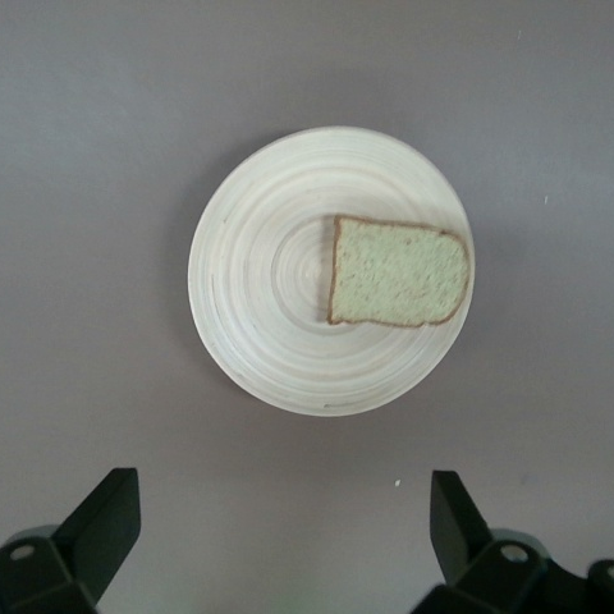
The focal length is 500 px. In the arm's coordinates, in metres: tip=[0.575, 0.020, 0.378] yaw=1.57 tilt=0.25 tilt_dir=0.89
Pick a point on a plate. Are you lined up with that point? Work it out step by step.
Plate: pixel (262, 294)
Where the gripper would land: (236, 291)
Error right in the picture ≈ 0.028 m
Error up in the picture ≈ -0.007 m
Picture right, in the arm's axes = (cos(yaw), sin(yaw)) = (cos(1.57), sin(1.57)) = (0.001, 1.000)
Picture up, in the arm's axes = (-sin(yaw), cos(yaw)) = (-1.000, 0.001)
Move = error right × picture right + error up × picture up = 0.028 × (0.001, 1.000) + (-0.007) × (-1.000, 0.001) = (0.007, 0.028) m
Goal = tip + move = (0.575, 0.020) + (0.007, 0.028) = (0.582, 0.048) m
Distance to move = √(0.007² + 0.028²) = 0.029 m
Lined up (within 0.02 m)? 0.029 ≥ 0.02, so no
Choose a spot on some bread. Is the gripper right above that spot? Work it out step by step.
Bread: pixel (395, 273)
Where the gripper would land: (236, 291)
Error right in the picture ≈ 0.165 m
Error up in the picture ≈ 0.013 m
Picture right, in the arm's axes = (cos(yaw), sin(yaw)) = (cos(1.57), sin(1.57)) = (0.001, 1.000)
Picture up, in the arm's axes = (-sin(yaw), cos(yaw)) = (-1.000, 0.001)
Move = error right × picture right + error up × picture up = 0.165 × (0.001, 1.000) + 0.013 × (-1.000, 0.001) = (-0.013, 0.165) m
Goal = tip + move = (0.575, 0.020) + (-0.013, 0.165) = (0.562, 0.185) m
Distance to move = √((-0.013)² + 0.165²) = 0.166 m
Lined up (within 0.02 m)? 0.166 ≥ 0.02, so no
